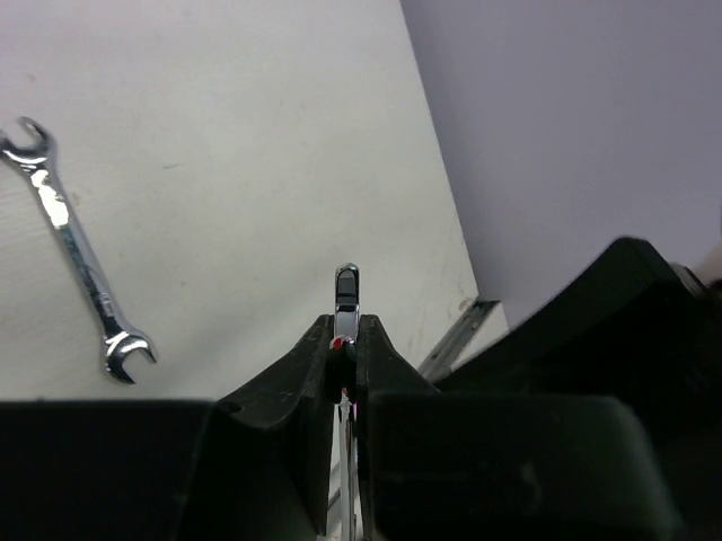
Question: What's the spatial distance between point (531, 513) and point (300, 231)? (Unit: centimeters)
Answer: 35.3

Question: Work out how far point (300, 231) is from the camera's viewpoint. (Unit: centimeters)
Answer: 37.2

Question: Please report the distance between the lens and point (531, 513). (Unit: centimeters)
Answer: 2.9

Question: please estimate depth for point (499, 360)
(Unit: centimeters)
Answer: 15.6

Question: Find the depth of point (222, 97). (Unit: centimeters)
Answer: 32.2

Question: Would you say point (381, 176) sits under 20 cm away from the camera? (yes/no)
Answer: no

